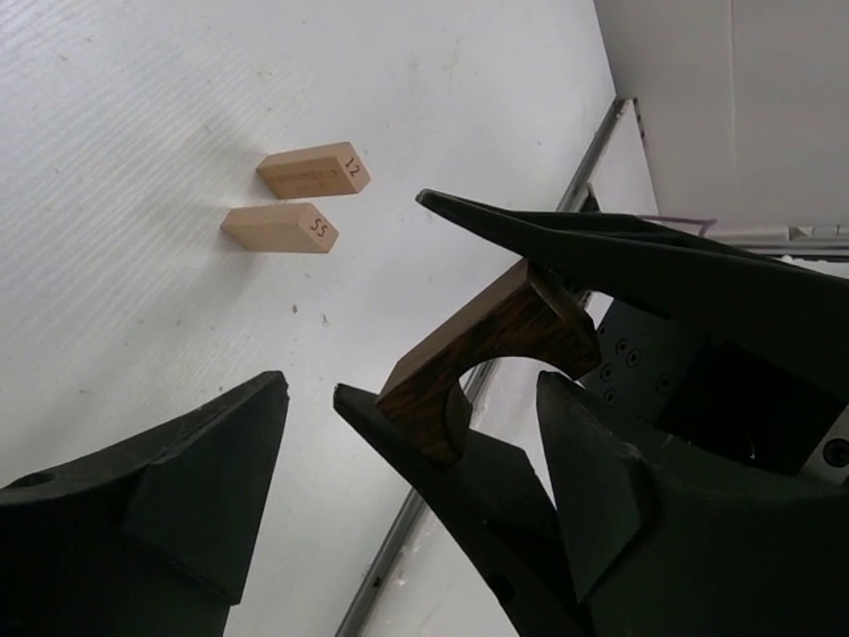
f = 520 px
> Applying a synthetic depth-of-field filter focused right near the lens, which would lose more detail, the dark brown arch-shaped block near (494,343) or the metal rail near (393,547)?
The metal rail.
> Which of the metal rail near (393,547) or the dark brown arch-shaped block near (494,343) would a wiper moving upward from the image's bottom border reach sooner?
The metal rail.
> To bring the camera into contact with one of the metal rail near (393,547) or the dark brown arch-shaped block near (494,343), which needs more travel?
The metal rail.
